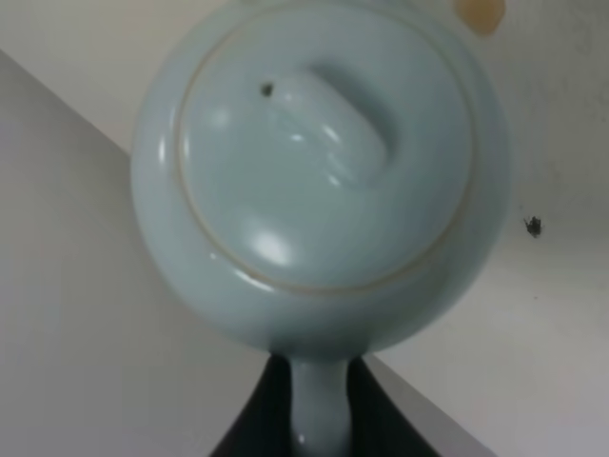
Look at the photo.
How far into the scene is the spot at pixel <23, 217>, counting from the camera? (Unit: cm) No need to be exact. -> 47
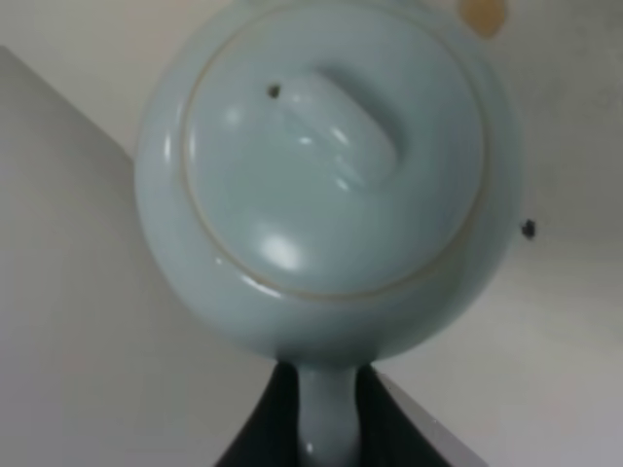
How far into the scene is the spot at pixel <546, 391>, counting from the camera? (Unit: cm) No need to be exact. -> 30
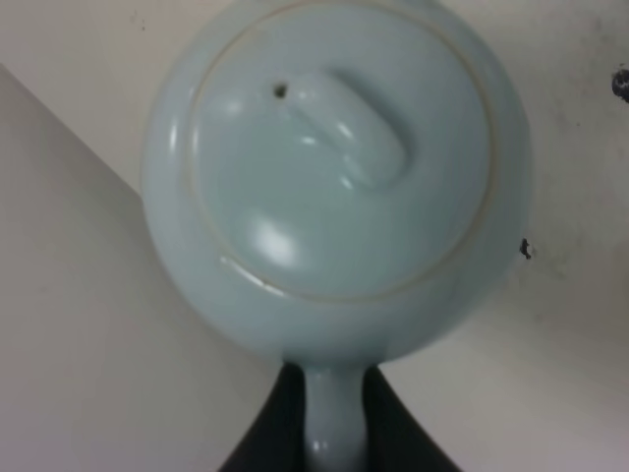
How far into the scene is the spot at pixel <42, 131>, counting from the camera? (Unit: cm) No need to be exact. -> 51
